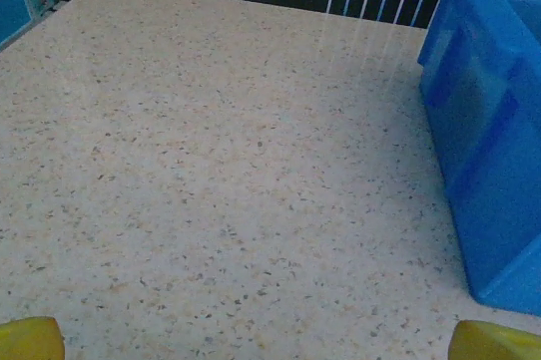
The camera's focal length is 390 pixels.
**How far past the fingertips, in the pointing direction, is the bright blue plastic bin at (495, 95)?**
12 cm.

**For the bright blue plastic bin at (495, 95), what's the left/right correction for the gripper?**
12 cm right.

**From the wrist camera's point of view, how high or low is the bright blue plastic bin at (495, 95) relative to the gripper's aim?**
3 cm up.

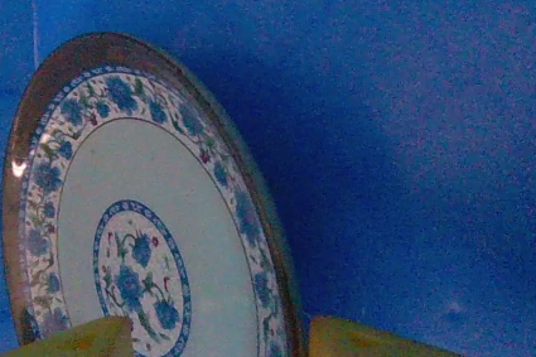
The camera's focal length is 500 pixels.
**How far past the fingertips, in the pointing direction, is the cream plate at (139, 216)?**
6 cm.

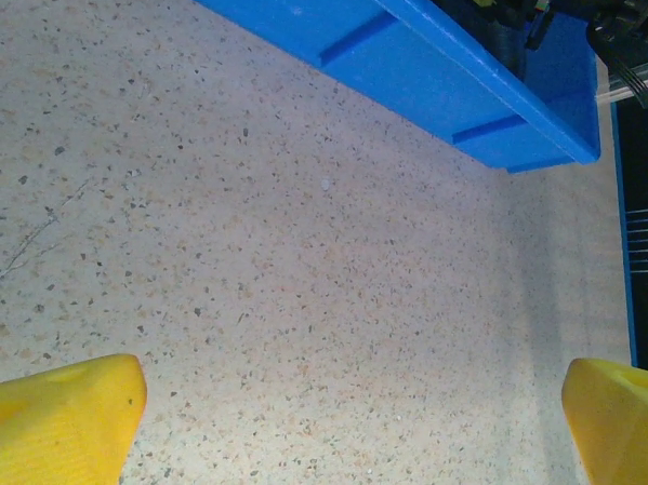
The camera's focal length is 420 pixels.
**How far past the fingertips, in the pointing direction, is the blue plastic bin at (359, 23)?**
19 cm.

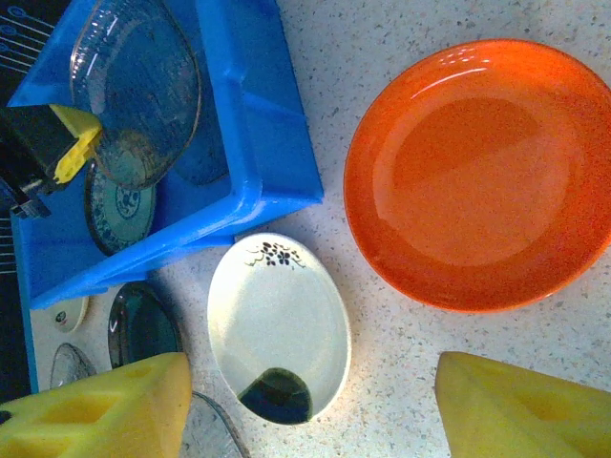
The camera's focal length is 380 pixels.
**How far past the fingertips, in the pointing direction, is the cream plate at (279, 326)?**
18 cm.

